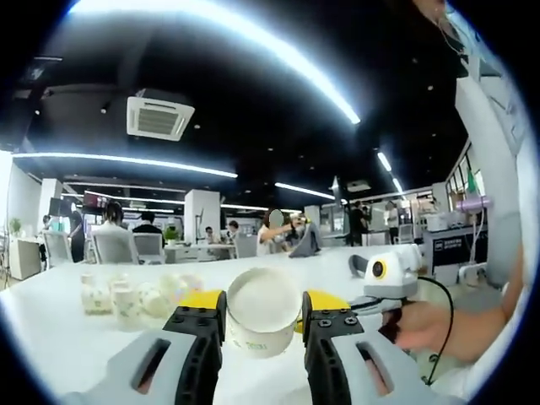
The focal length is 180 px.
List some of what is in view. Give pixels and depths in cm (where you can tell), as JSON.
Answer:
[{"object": "white paper cup", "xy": [262, 310], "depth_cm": 9.5}, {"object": "white table", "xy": [51, 325]}, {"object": "black cable", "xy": [451, 317]}]

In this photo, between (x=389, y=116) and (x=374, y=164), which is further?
(x=374, y=164)

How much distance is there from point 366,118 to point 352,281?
2804mm

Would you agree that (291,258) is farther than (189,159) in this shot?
No

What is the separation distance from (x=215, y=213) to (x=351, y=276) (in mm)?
4803

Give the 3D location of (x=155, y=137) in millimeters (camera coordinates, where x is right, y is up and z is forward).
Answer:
(-1790, 1178, 2247)

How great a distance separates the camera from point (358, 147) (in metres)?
3.185

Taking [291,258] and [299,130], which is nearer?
[291,258]

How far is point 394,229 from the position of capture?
407.4 centimetres

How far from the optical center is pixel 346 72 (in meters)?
1.525

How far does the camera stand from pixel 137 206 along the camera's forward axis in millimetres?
4638

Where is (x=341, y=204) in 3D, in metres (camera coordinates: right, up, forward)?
(0.849, 0.079, 1.966)

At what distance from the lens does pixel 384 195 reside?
15.498 ft

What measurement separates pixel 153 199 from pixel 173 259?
11.867ft

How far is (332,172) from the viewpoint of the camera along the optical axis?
4.384 metres

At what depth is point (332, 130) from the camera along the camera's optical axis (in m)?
2.746

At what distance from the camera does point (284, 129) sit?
2.765 meters

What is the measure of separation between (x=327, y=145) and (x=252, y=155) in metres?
1.543
